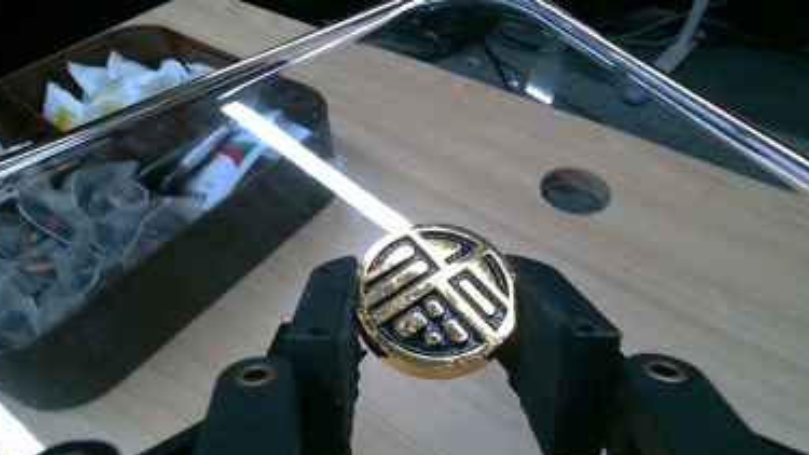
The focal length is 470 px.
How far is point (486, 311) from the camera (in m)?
0.089
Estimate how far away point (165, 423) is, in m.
0.248
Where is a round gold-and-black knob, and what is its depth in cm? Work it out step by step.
Location: (436, 296)
Edge pixels: (435, 225), (435, 378)
Size in the image = 378 − 225 = 153 px
Actual size ≈ 3.1 cm
Distance = focal length × actual size / size in the image = 470 × 3.1 / 153 = 9.5 cm
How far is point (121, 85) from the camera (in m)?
0.364
